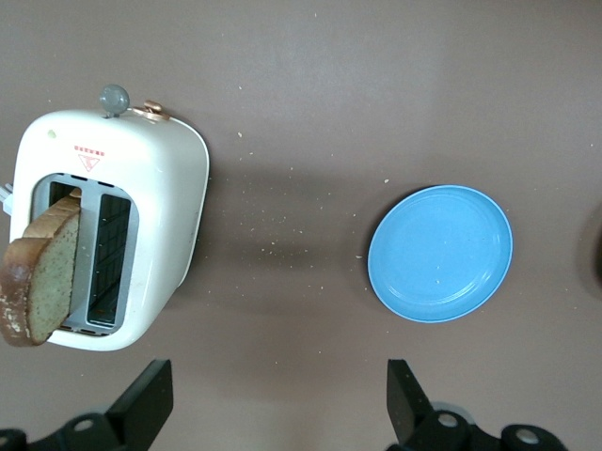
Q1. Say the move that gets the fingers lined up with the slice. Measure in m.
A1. 0.182 m left / 0.029 m up.

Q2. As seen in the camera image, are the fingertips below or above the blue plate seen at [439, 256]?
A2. Below.

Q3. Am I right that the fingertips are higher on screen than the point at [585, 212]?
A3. No.

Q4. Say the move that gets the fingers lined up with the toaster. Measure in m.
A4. 0.128 m left / 0.106 m up.

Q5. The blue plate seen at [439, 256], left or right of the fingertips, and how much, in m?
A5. 0.199 m right.

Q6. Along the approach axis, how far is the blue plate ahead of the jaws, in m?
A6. 0.346 m.

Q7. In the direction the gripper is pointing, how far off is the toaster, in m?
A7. 0.144 m.

